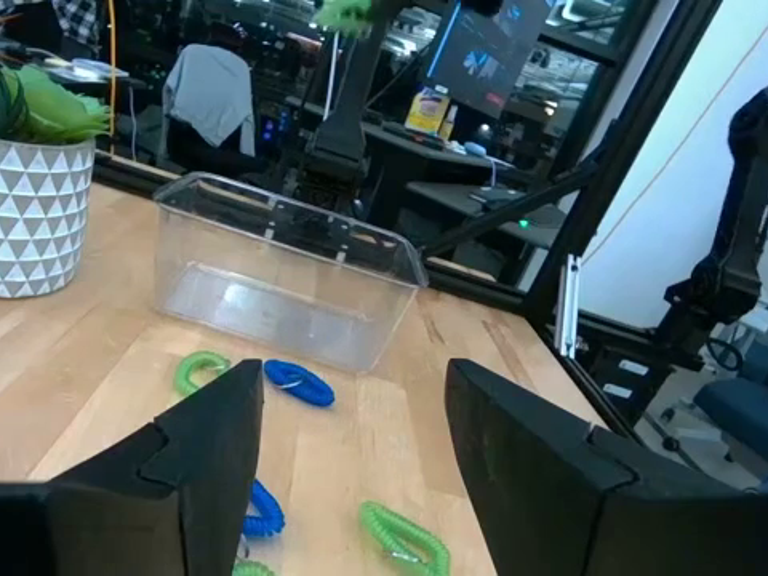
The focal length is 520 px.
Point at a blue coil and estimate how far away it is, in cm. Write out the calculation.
Location: (295, 378)
Endpoints: (264, 362), (333, 400)
Span in pixels = √((333 - 264)² + (400 - 362)²) = 79 px
Actual span ≈ 6.4 cm
Distance from the camera = focal length × actual span / span in pixels = 520 × 6.4 / 79 = 42.1 cm
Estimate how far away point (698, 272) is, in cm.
76.6
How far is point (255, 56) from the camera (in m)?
3.28
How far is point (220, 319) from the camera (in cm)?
45.4
